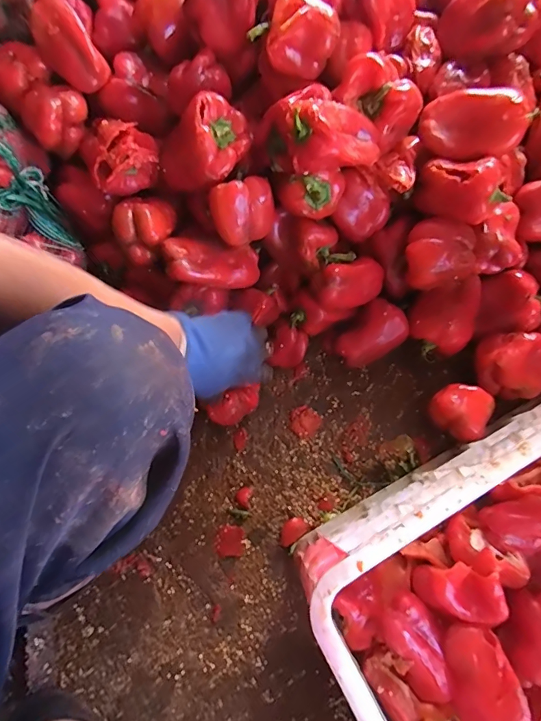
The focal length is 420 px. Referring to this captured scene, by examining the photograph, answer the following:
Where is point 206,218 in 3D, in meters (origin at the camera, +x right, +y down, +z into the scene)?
(-0.092, -0.204, 0.609)

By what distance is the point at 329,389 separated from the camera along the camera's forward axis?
67.1 cm

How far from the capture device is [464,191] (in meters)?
0.543

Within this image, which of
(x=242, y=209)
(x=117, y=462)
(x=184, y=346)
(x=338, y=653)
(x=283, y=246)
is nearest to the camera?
(x=117, y=462)

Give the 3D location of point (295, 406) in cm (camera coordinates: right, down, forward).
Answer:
(4.0, 7.2, 66.5)

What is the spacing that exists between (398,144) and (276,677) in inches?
29.06

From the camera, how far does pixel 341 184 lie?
55.1cm

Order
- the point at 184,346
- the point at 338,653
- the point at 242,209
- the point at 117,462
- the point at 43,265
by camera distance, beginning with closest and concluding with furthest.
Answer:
1. the point at 117,462
2. the point at 338,653
3. the point at 43,265
4. the point at 184,346
5. the point at 242,209

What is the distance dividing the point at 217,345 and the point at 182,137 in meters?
0.285

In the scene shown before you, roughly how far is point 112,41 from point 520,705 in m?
0.985

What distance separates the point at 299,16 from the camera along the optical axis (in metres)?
0.488

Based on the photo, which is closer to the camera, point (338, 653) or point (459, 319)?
point (338, 653)

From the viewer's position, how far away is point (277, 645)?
57.1 cm

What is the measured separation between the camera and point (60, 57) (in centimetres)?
58.6

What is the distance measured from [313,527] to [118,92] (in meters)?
0.670

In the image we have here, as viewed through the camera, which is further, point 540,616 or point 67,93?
point 67,93

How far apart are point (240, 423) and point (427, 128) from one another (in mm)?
489

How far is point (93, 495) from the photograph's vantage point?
242 millimetres

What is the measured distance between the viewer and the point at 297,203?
556 millimetres

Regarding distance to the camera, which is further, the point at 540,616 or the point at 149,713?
the point at 149,713

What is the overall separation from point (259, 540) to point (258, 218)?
44.8 cm

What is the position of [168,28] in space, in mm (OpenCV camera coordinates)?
(-144, -468, 598)

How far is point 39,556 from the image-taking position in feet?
0.856
